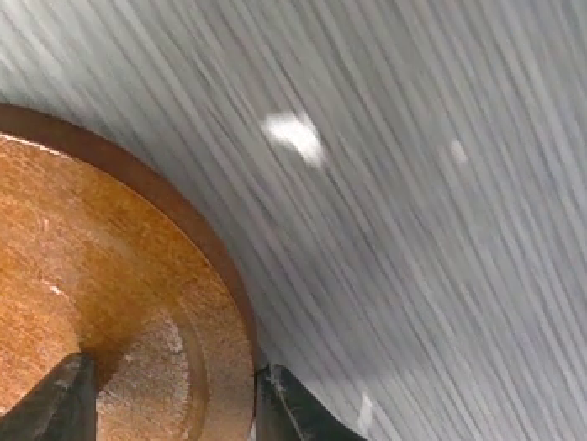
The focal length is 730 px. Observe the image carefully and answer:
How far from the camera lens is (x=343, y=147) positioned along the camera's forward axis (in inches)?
5.03

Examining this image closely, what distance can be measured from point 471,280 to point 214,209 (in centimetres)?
5.0

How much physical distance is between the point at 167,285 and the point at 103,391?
0.030m

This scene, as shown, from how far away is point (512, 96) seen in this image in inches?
4.87

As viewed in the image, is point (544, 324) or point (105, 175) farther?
point (544, 324)

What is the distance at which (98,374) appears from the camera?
142 millimetres

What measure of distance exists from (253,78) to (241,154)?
0.014m

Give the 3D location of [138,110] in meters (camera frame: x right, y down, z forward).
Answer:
(-0.027, -0.019, 0.124)

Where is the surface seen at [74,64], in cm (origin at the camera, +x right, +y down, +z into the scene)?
(-3.6, -2.6, 11.9)

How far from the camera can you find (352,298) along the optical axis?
0.468 ft

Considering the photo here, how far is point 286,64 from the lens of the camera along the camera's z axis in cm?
12.0

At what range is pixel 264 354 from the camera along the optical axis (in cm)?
15.0

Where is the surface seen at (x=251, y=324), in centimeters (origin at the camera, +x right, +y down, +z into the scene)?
(-0.8, 2.0, 14.0)

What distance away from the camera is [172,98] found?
12.3cm

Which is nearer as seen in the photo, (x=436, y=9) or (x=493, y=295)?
(x=436, y=9)

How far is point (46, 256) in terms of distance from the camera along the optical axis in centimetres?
12.8

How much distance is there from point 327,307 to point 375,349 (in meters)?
0.014

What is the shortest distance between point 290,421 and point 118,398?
0.053m

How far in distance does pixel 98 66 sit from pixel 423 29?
5.2 cm

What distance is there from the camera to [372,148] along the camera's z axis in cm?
12.8
